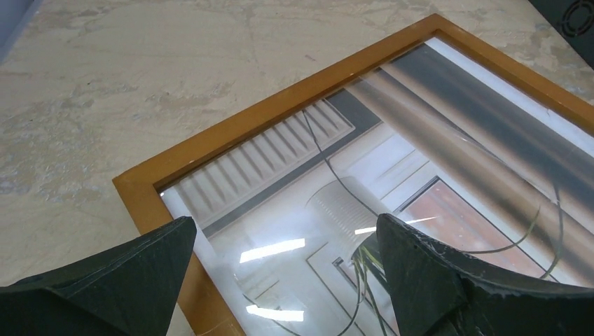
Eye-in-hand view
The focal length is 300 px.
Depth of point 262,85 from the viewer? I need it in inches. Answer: 10.6 in
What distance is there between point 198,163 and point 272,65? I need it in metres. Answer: 0.127 m
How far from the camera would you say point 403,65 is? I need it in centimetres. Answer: 27.7 cm
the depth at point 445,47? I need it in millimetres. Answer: 293 mm
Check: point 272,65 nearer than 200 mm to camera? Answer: No
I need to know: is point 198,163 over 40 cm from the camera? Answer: No
